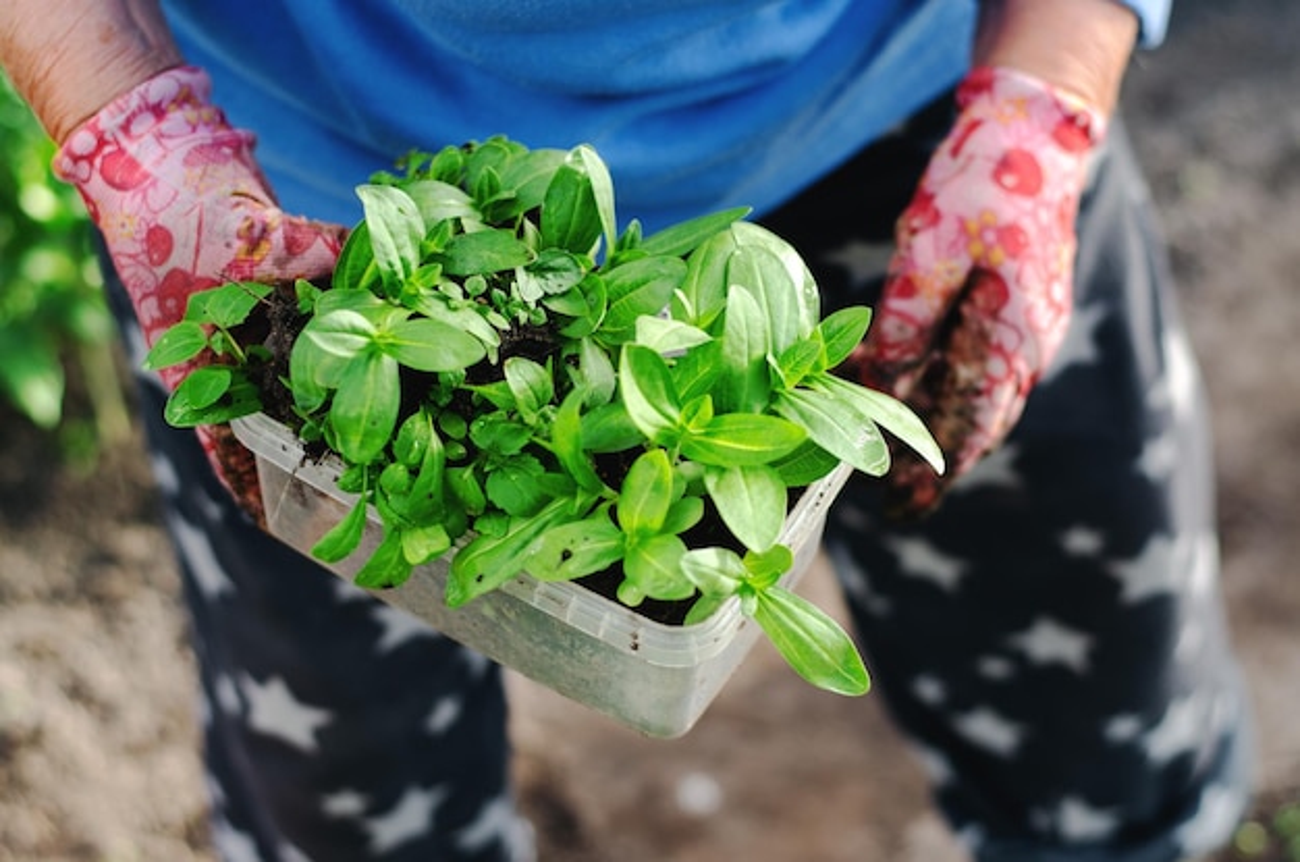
(1) Any idea how far the gardening glove near (187, 221) is from the green leaf near (742, 439), in meters? A rough figure will do.
Solution: 0.26 m.
(2) If you measured straight from the plastic container near (545, 611) to the glove cuff near (144, 133) with a ruler, what would you get, in meters? A rough figure will do.
Solution: 0.26 m.
(3) What's the 3D distance the spot at (1141, 466) to the spot at (378, 23), in meters? A rough figure will do.
Solution: 0.43 m.
(4) How far is the plastic container from where the picture was taken, in meters? A rough figure will do.
Solution: 0.84 m.
(5) How much further away from here is the spot at (378, 23) than the green leaf near (742, 439), in meters? A rough figure will do.
Solution: 0.21 m.
(6) Looking at this photo, what's the depth of the spot at (229, 179), in meters? A rough figure will do.
Solution: 0.93 m.
(7) What's the z-distance of the spot at (655, 142) from the camera, in meters? A rough figure will do.
Solution: 1.03 m.
(8) Distance between the spot at (655, 142) and the spot at (229, 179) please
Answer in meters. A rough figure will do.
Solution: 0.19 m.
